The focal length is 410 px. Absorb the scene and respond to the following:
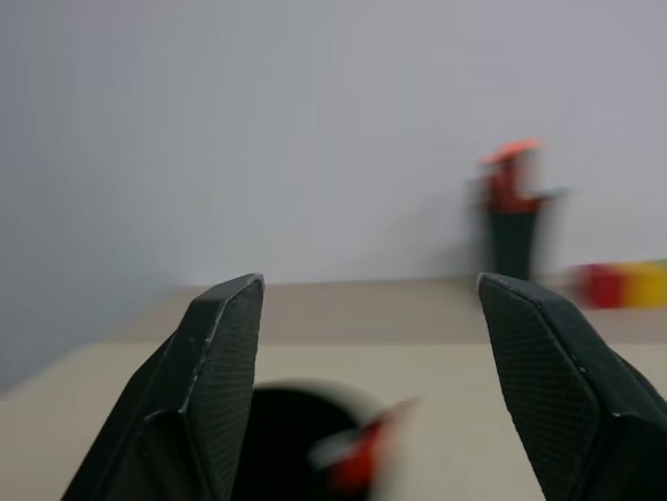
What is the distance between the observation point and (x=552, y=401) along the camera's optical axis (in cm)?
6.8

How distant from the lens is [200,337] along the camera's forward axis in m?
0.067

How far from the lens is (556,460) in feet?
0.224

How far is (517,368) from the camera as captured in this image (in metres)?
0.082

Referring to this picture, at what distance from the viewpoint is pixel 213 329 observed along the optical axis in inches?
2.71

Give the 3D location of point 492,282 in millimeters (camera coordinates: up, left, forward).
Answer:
(-6, -37, 96)

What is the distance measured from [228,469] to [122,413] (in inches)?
0.89

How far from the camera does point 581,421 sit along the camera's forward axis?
62 millimetres

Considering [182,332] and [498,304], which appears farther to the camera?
[498,304]

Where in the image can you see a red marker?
[360, 459]

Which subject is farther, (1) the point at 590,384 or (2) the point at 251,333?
(2) the point at 251,333

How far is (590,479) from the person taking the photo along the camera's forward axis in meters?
0.061

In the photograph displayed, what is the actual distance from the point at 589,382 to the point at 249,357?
6.3 cm

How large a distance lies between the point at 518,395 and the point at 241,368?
55mm

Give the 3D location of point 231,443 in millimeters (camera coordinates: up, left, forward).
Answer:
(-34, 18, 74)

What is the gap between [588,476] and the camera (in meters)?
0.062
